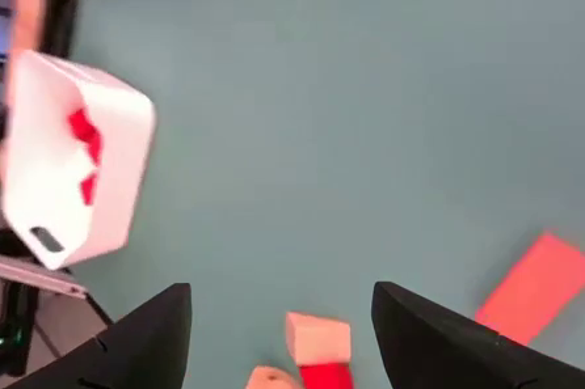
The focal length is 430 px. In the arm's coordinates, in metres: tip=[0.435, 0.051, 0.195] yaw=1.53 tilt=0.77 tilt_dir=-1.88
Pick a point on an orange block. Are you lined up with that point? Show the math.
Orange block: at (552, 273)
Where the gripper would land, going straight down: (495, 222)
Gap right in the picture ~ 0.032 m
Gap up in the picture ~ -0.023 m
Picture right, in the arm's axes = (cos(yaw), sin(yaw)) = (cos(1.53), sin(1.53)) = (0.041, 0.999)
Picture up, in the arm's axes = (-sin(yaw), cos(yaw)) = (-0.999, 0.041)
Move = gap right * picture right + gap up * picture up = 0.032 * (0.041, 0.999) + (-0.023) * (-0.999, 0.041) = (0.024, 0.031) m
New position = tip + move = (0.435, 0.051) + (0.024, 0.031) = (0.459, 0.082) m
Distance to move = sqrt(0.024**2 + 0.031**2) = 0.039 m
Lined up (within 0.02 m)? 0.039 >= 0.02, so no
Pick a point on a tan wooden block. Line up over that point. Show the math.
Tan wooden block: at (316, 334)
Where the gripper would land, going straight down: (495, 222)
Gap right in the picture ~ -0.105 m
Gap up in the picture ~ -0.092 m
Picture right, in the arm's axes = (cos(yaw), sin(yaw)) = (cos(1.53), sin(1.53)) = (0.041, 0.999)
Picture up, in the arm's axes = (-sin(yaw), cos(yaw)) = (-0.999, 0.041)
Move = gap right * picture right + gap up * picture up = -0.105 * (0.041, 0.999) + (-0.092) * (-0.999, 0.041) = (0.088, -0.109) m
New position = tip + move = (0.435, 0.051) + (0.088, -0.109) = (0.523, -0.058) m
Distance to move = sqrt(0.088**2 + (-0.109)**2) = 0.140 m
Lined up already (within 0.02 m)? 0.140 >= 0.02, so no
